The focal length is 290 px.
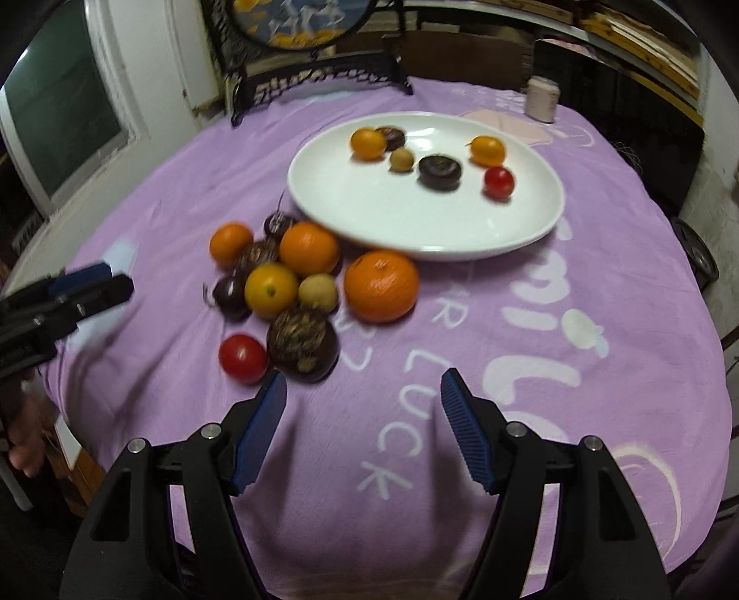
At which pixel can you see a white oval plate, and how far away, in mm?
(369, 218), 224 mm

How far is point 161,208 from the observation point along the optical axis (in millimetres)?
294

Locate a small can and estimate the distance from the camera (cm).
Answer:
(542,99), 34.7 cm

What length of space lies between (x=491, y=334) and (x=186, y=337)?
0.209 metres

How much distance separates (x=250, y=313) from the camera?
188 mm

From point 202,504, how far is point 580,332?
0.702 ft

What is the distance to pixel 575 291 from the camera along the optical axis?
0.557 feet

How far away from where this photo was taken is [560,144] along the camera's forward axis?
1.027ft

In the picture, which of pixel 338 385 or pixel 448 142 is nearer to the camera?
pixel 338 385

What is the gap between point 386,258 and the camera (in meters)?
0.163

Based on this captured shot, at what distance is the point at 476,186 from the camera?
242 millimetres

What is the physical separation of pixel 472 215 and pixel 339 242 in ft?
0.370

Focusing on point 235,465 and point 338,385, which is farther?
point 338,385

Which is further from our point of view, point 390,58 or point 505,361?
point 390,58

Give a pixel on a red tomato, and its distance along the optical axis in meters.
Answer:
[243,359], 0.145 meters

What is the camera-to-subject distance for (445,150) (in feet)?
0.934

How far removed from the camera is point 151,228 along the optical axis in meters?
0.270

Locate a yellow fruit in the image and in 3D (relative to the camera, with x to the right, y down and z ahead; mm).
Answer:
(270,290), at (-56, -7, 161)

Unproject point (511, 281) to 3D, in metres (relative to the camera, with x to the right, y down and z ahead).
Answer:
(0.104, -0.014, 0.184)

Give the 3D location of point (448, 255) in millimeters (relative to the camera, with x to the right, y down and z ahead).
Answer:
(48, -27, 161)

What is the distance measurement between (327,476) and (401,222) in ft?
0.604
